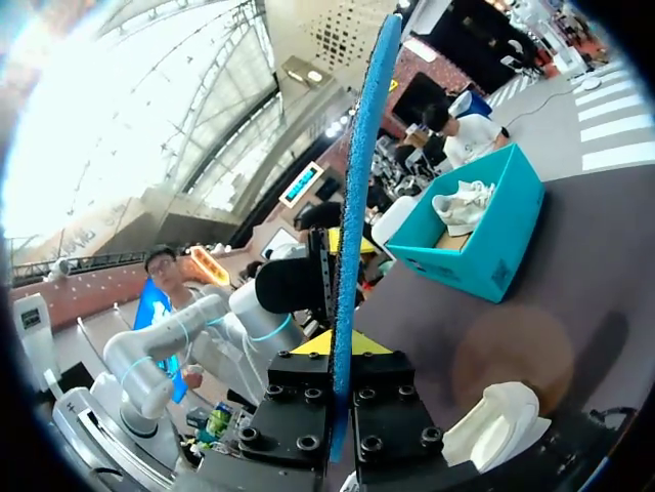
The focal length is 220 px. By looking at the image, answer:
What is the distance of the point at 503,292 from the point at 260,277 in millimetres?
388

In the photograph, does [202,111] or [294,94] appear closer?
[202,111]

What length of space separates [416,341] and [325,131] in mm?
7473

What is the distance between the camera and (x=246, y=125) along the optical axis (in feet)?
17.514

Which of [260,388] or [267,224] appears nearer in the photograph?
[260,388]

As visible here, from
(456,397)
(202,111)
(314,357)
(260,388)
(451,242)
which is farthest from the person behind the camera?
(202,111)

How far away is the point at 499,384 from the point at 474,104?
123.02 inches

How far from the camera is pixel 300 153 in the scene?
6814mm

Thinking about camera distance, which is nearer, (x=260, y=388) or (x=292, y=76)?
(x=260, y=388)

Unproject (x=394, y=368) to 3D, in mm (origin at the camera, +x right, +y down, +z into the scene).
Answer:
(20, 45, 73)

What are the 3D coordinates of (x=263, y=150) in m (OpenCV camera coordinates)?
(-2.511, -3.259, 6.026)

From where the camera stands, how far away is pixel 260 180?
21.323ft

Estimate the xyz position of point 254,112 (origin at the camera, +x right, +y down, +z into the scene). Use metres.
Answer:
(-2.726, -4.343, 5.268)

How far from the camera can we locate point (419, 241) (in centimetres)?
65.3

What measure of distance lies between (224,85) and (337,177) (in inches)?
185.46

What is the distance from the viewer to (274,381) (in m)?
0.072

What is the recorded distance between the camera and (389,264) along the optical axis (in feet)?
6.834

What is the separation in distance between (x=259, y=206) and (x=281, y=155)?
1987 mm

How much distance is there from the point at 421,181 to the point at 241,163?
213.77 inches

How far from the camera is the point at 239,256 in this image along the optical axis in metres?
6.368

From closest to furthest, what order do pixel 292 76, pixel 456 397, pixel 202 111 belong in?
pixel 456 397 → pixel 202 111 → pixel 292 76

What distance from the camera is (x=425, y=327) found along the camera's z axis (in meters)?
0.452

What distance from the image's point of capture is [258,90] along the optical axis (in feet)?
15.794
